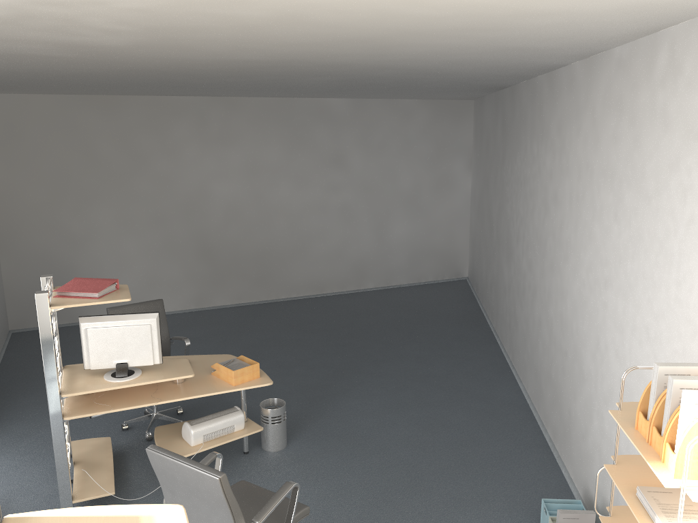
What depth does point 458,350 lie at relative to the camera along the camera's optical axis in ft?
23.2

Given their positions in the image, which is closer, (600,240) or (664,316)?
(664,316)

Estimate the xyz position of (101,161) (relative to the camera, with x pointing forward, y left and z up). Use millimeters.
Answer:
(7864, 3214, 1299)

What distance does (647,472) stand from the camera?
98.3 inches

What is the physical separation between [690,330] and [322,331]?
544cm

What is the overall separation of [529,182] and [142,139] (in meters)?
5.06

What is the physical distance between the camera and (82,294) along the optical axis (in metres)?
3.93

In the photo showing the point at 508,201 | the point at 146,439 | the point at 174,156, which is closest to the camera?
the point at 146,439

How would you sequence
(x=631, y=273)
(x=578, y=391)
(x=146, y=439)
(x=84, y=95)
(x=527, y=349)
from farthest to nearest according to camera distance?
(x=84, y=95) > (x=527, y=349) > (x=146, y=439) > (x=578, y=391) > (x=631, y=273)

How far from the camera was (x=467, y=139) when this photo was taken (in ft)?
32.6

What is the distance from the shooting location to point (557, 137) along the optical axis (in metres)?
4.83

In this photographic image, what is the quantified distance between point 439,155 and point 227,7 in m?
7.72

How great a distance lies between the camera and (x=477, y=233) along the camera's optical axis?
933cm

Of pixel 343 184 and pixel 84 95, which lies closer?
pixel 84 95

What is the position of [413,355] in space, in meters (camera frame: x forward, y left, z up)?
(6.92, -0.74, -1.07)

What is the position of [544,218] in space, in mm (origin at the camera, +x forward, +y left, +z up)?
(5224, -1694, 368)

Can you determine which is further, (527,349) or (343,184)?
(343,184)

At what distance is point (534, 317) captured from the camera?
18.3 feet

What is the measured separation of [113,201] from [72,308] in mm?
1532

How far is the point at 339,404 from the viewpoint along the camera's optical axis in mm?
5695

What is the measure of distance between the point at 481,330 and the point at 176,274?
4261mm

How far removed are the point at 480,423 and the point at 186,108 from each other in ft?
18.4

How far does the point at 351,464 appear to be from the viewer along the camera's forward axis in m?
4.66
